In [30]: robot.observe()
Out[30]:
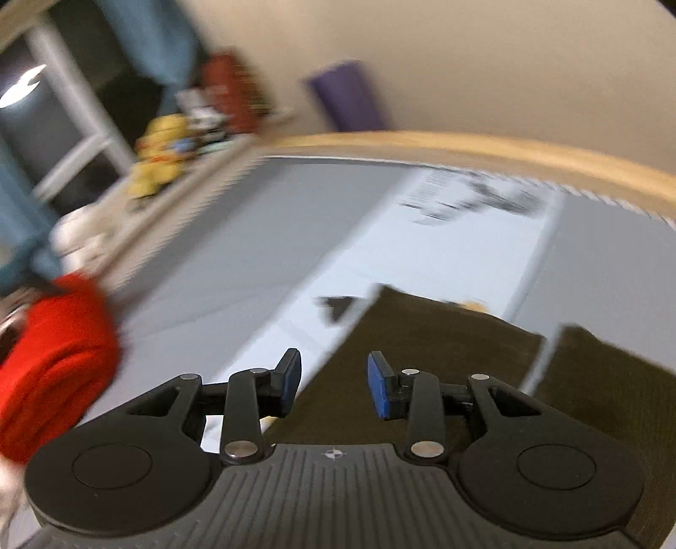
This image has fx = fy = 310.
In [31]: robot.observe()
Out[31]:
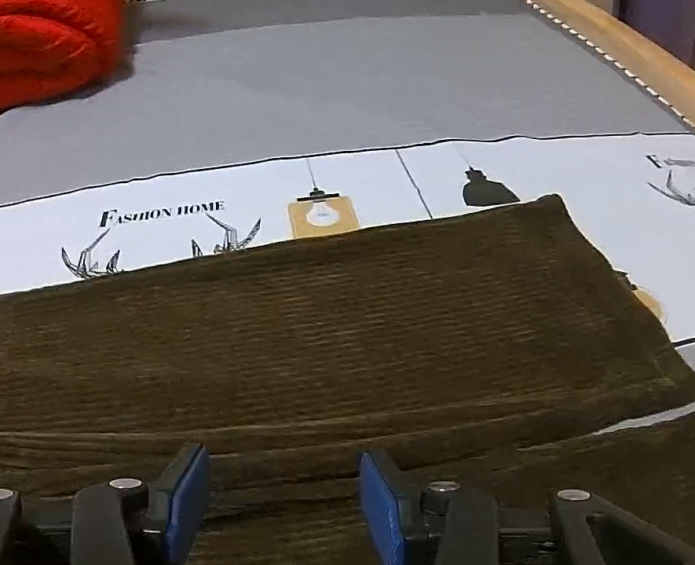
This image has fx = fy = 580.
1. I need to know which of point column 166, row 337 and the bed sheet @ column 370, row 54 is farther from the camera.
the bed sheet @ column 370, row 54
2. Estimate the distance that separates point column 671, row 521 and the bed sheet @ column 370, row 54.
0.790 m
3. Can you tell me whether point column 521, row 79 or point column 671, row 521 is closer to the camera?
point column 671, row 521
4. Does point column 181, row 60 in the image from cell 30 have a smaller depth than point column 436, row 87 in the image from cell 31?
no
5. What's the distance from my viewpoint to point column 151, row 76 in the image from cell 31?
0.863 m
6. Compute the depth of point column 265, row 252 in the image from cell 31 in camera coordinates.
0.510 m
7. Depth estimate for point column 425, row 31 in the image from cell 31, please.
0.982 m
